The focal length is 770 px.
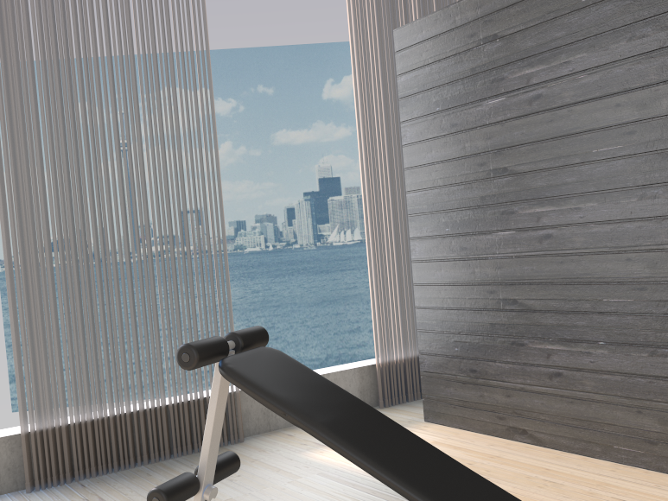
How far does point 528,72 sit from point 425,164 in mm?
801

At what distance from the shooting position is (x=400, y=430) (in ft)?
7.78

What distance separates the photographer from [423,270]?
411 centimetres

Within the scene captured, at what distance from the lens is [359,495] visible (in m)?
3.04

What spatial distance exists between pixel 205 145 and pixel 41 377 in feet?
4.62

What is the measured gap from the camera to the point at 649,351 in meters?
3.02

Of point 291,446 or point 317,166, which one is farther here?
point 317,166

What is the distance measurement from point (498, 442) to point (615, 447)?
2.03 ft

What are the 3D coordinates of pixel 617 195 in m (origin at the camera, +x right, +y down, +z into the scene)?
(1.15, -0.22, 3.09)

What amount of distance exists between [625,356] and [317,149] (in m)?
30.7

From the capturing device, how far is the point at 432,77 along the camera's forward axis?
3944 millimetres

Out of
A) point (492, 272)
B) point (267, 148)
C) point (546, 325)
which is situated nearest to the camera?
point (546, 325)

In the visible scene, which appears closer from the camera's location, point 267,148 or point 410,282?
point 410,282

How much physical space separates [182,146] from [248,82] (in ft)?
12.9

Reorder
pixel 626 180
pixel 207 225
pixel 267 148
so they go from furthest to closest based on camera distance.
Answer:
pixel 267 148 > pixel 207 225 > pixel 626 180

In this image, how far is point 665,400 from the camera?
9.74ft

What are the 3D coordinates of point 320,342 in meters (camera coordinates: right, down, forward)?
(-0.60, 4.02, 33.38)

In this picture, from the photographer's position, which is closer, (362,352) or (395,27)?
(395,27)

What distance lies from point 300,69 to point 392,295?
97.9 feet

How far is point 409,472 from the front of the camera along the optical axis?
2.14 metres

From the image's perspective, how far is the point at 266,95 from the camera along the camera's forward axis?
33213 mm

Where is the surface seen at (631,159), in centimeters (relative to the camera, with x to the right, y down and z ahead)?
(118, -36, 303)

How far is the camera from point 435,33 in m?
3.91
